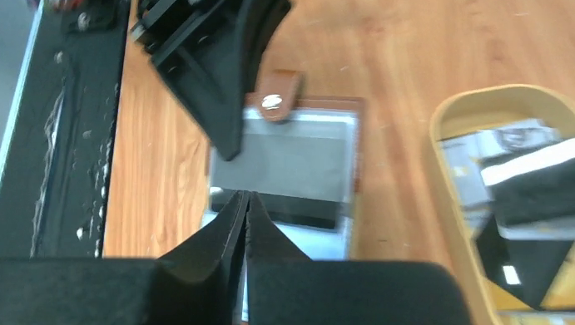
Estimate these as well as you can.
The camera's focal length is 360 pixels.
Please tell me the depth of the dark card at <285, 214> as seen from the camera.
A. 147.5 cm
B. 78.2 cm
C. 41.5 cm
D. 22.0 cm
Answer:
D
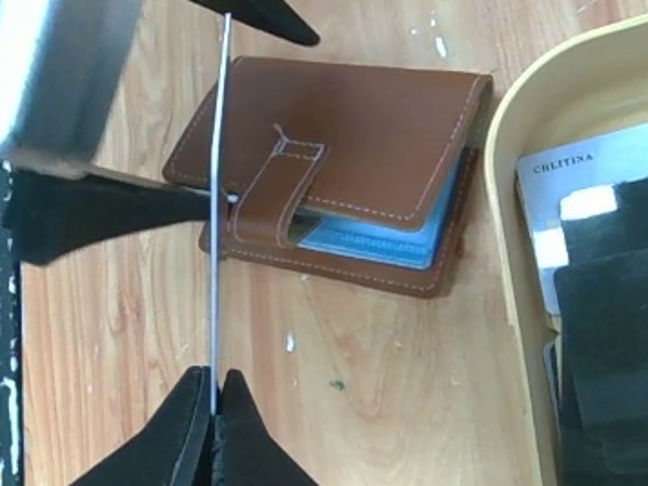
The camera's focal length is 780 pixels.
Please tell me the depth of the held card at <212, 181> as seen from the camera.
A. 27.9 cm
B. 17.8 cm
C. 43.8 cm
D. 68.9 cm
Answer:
A
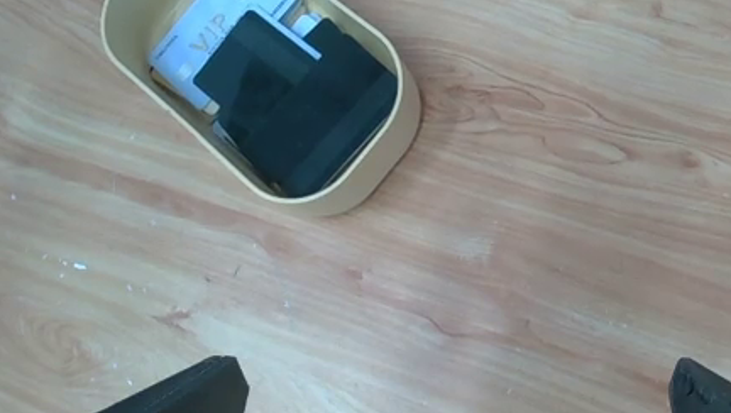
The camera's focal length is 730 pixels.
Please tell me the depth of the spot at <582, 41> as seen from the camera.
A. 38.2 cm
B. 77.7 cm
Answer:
A
